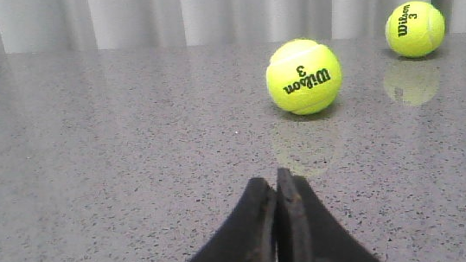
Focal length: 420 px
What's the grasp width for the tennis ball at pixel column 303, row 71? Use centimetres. 6.4
